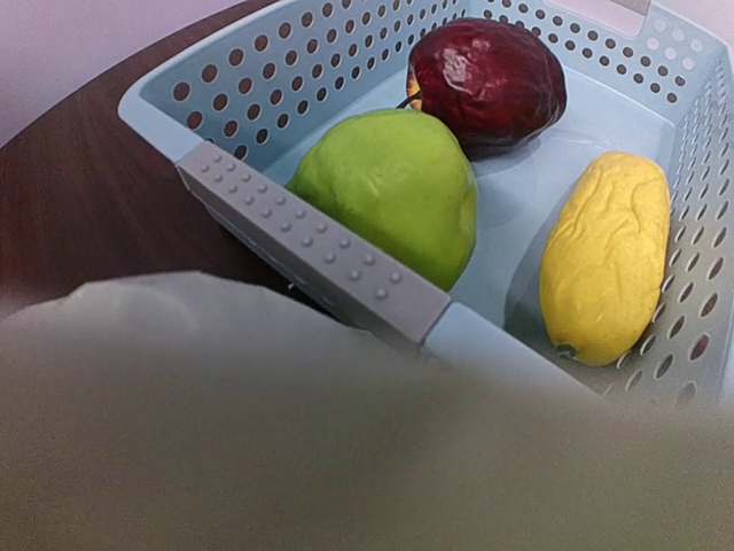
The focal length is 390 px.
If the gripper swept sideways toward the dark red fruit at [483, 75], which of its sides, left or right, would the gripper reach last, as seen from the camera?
right

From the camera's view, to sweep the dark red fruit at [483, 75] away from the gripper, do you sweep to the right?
yes

